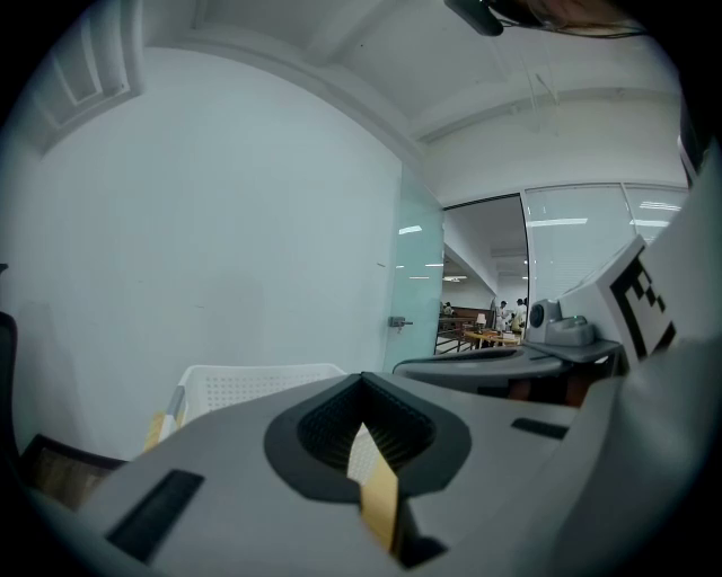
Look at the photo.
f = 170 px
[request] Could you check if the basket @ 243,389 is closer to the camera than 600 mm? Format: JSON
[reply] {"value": true}
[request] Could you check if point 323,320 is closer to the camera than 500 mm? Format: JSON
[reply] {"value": false}
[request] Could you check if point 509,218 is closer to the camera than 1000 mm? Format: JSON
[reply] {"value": false}
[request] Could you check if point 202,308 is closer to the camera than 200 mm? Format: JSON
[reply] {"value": false}
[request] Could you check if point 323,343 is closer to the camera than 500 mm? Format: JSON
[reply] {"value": false}
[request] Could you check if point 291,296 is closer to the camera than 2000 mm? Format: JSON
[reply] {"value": true}
